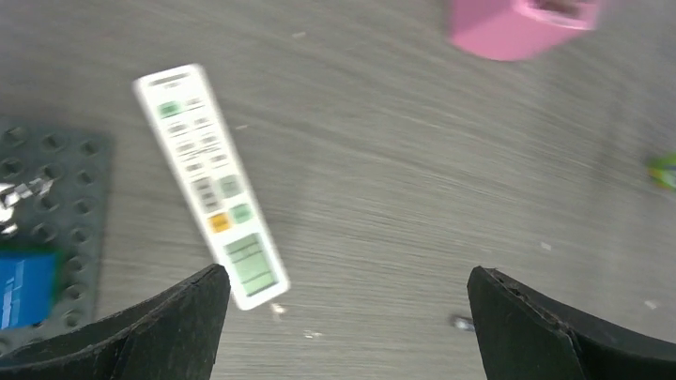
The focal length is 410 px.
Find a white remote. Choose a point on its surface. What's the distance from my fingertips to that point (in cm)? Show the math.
Where the fingertips would meet: pixel (354, 276), depth ≈ 14.9 cm
White remote: pixel (174, 91), depth ≈ 22.2 cm
Forward = object depth − fingertip depth = 22.2 − 14.9 = 7.3 cm
Right of the fingertips ≈ -10.1 cm
Down from the fingertips ≈ -9.3 cm
Straight-line distance = √(forward² + right² + down²) = √(7.3² + (-10.1)² + (-9.3)²) = 15.5 cm
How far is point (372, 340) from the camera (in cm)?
32.9
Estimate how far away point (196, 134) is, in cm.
23.1
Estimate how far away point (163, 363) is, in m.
0.10
